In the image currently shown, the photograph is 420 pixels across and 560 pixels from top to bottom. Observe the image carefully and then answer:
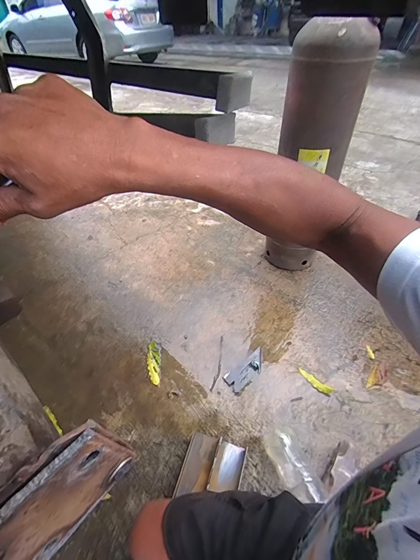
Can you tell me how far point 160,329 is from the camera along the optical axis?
1117 millimetres

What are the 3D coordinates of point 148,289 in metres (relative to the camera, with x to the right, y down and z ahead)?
(-0.275, 0.041, 1.274)

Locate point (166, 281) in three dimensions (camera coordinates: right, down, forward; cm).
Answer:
(-19.8, 0.7, 130.3)

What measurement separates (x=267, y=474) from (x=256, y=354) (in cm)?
34.5

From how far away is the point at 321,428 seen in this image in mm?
823

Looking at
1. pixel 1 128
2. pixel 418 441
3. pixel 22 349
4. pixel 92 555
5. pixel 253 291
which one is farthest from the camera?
pixel 253 291

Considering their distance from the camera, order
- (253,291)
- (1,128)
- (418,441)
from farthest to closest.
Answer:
(253,291), (418,441), (1,128)

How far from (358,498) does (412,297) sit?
0.189 meters

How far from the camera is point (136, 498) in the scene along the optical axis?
0.725m

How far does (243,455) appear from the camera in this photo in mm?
770

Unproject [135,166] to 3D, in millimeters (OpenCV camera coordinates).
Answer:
(-56, -86, 215)

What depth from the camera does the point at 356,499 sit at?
0.262 m

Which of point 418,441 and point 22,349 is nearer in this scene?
point 418,441

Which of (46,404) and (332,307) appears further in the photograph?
(332,307)

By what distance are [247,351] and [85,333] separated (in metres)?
0.634

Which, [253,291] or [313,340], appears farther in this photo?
[253,291]

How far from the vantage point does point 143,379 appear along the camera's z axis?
3.149ft

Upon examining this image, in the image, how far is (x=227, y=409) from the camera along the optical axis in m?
0.878

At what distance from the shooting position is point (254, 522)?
0.491 meters

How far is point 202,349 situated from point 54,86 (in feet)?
3.024

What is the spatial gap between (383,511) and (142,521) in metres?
0.522

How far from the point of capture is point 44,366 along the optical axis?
1.020 metres

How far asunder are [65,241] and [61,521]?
1.517 m
